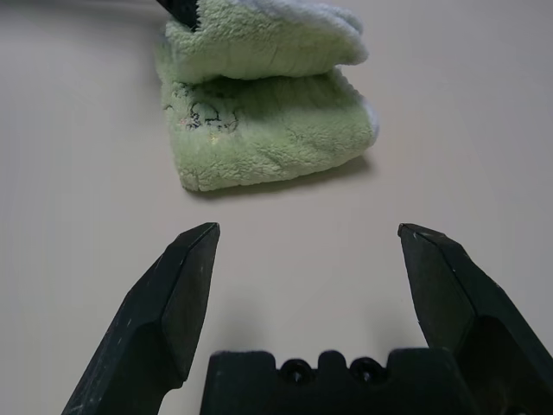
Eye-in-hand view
Operator: Is the surface at (534, 367) further away from the camera than the surface at (492, 218)?
[A] No
[B] Yes
Robot: A
Operator: What's the camera depth reading for the surface at (320, 235)?
[A] 21.1 cm
[B] 7.7 cm
[C] 12.8 cm
Robot: A
Operator: Give the depth of the surface at (289, 118) relative to the camera.
[A] 44.5 cm
[B] 21.8 cm
[C] 91.1 cm
Robot: B
